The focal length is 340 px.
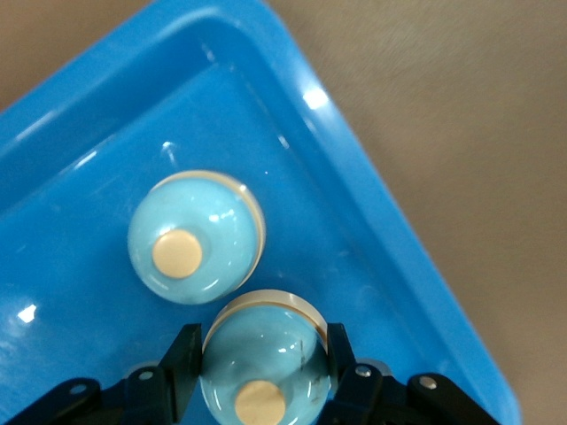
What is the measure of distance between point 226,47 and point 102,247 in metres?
0.121

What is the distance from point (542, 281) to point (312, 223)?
13.0cm

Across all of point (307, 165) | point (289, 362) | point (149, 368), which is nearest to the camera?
point (149, 368)

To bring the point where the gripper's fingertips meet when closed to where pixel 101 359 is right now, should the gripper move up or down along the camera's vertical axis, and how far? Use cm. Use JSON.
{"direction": "down", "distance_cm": 2.2}

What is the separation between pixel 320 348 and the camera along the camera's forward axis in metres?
0.148

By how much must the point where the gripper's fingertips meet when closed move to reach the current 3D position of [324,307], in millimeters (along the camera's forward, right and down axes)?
(22, 32, -9)

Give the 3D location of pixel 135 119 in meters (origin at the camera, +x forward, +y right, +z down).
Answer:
(0.171, -0.075, -0.047)

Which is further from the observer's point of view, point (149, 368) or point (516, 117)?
point (516, 117)

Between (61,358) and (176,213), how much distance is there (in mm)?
121

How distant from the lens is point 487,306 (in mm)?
187

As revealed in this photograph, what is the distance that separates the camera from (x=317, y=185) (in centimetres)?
17.3

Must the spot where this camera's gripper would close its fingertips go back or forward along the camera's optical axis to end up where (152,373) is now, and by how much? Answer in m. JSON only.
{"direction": "back", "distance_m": 0.051}

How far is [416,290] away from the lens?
153mm

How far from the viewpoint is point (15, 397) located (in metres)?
0.193

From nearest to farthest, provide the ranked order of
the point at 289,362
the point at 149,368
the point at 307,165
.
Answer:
the point at 149,368 → the point at 289,362 → the point at 307,165

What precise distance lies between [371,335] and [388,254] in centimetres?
6.0

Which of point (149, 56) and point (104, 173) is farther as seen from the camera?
point (104, 173)

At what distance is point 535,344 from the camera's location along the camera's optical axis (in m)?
0.190

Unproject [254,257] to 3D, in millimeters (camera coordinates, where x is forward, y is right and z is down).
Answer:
(164, -15, 21)

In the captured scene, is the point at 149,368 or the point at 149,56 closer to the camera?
the point at 149,368

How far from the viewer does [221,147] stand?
17.5 cm

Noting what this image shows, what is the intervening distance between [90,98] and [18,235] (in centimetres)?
9.2

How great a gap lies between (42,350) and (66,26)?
0.173 m

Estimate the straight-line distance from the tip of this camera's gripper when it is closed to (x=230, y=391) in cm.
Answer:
2.9

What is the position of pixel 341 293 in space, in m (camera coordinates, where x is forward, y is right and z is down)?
(0.184, 0.030, 0.043)

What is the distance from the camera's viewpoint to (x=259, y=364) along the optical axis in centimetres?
14.0

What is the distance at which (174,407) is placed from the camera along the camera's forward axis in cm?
11.8
